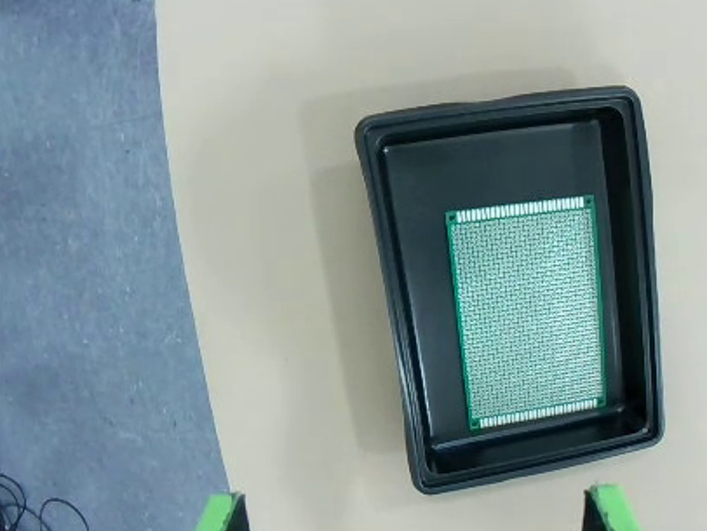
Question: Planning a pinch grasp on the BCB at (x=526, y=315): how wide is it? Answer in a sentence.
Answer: It measures about 7.7 centimeters.

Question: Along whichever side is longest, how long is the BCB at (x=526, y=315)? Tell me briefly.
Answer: around 11.7 centimeters

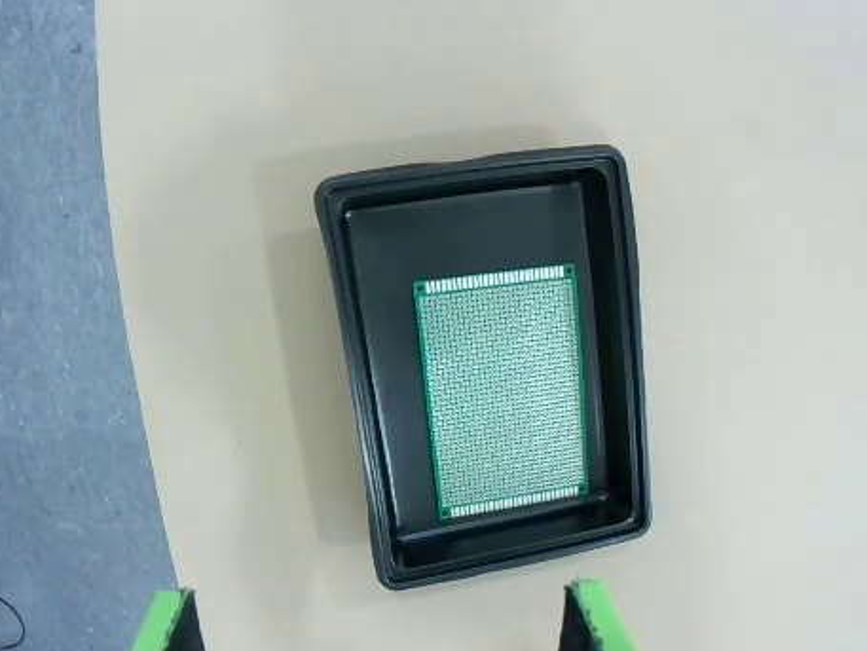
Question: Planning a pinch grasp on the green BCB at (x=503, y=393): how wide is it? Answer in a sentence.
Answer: It measures about 7.7 centimeters.

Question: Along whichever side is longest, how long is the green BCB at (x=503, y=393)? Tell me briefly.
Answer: around 11.7 centimeters

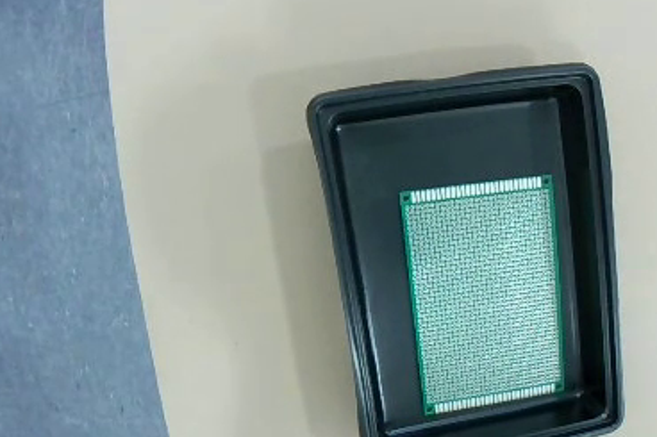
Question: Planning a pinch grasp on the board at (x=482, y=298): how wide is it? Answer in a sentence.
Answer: It measures about 7.7 centimeters.

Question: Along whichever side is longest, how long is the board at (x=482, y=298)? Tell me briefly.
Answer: around 11.7 centimeters

